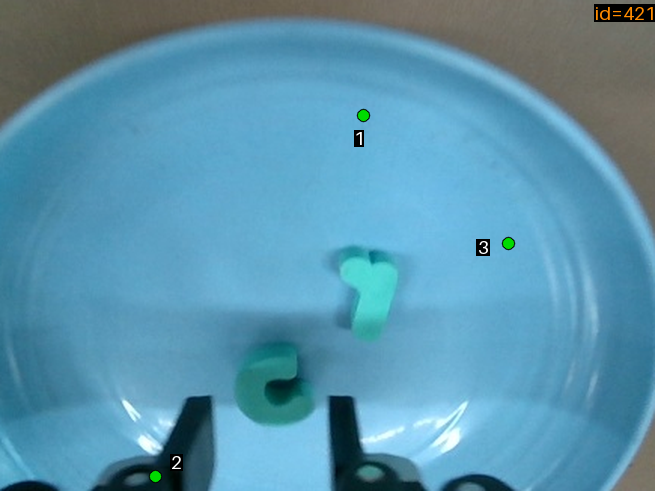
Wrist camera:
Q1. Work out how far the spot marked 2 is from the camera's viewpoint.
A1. 11.9 cm

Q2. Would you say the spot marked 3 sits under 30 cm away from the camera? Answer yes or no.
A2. yes

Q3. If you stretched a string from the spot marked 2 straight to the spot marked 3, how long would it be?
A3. 10.6 cm

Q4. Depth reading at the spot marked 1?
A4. 14.3 cm

